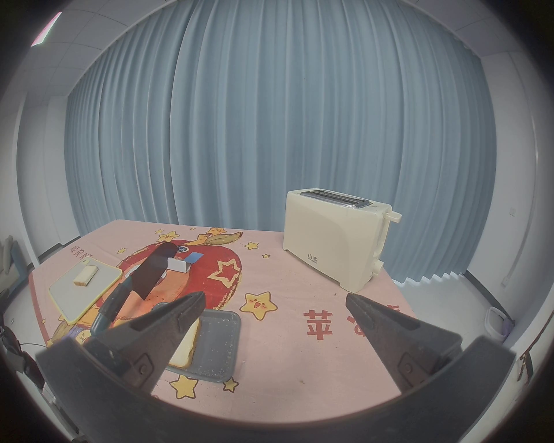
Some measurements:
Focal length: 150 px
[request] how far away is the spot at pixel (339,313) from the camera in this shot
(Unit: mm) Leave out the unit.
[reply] 217
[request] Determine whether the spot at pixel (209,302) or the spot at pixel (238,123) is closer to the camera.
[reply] spot at pixel (209,302)
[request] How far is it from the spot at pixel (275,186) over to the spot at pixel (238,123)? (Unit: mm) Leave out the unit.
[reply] 458
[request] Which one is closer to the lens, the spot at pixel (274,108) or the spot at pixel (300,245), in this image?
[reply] spot at pixel (300,245)
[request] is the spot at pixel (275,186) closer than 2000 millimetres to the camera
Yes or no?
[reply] Yes.
